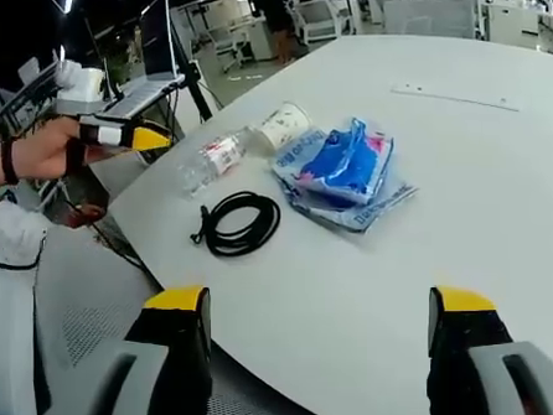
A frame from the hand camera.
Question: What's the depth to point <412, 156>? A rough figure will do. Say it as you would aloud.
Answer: thirty-four centimetres

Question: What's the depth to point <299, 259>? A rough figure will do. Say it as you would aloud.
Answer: twenty-nine centimetres

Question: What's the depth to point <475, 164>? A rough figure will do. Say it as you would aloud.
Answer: twenty-nine centimetres

